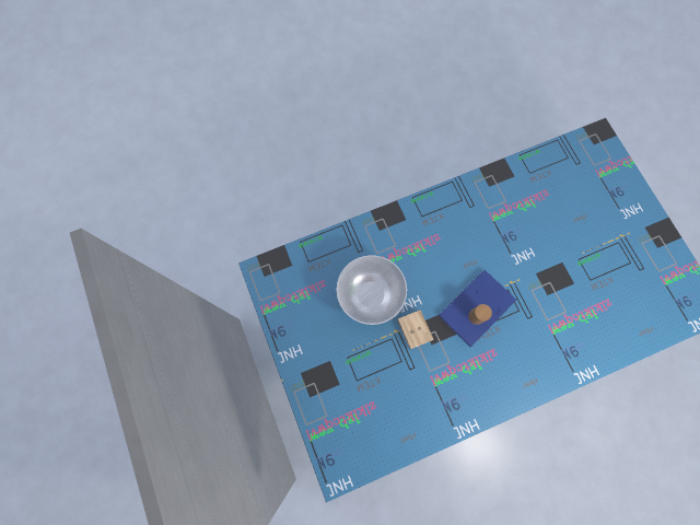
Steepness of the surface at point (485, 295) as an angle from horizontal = 0 deg
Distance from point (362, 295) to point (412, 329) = 150 mm
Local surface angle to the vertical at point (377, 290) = 89 deg
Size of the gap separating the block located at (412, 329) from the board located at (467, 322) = 39 mm
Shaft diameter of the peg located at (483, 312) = 39 mm
